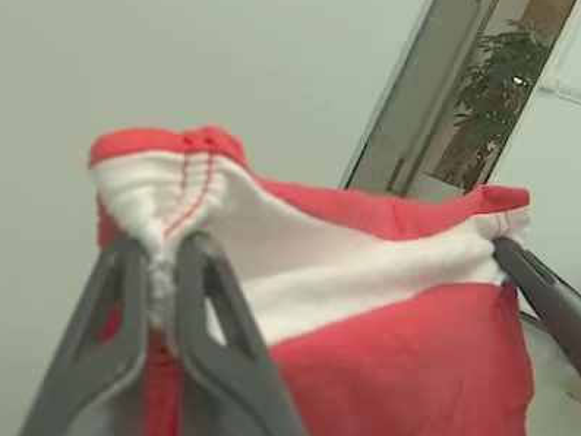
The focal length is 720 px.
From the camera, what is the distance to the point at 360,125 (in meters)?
1.285

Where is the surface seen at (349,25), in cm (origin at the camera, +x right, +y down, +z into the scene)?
(8.7, -29.9, 114.9)

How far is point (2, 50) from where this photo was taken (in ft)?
2.269

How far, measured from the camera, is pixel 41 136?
77.8 centimetres

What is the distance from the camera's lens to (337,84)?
3.939 feet

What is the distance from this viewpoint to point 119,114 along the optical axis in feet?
2.763

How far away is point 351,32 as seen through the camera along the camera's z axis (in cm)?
116.3

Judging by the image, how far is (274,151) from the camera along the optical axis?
1141mm

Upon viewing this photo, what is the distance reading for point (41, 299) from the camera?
2.920ft

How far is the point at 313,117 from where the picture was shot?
118.9 cm

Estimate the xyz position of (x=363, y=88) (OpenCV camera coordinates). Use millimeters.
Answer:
(119, -220, 1263)

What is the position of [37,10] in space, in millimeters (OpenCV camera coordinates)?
(-258, -216, 704)
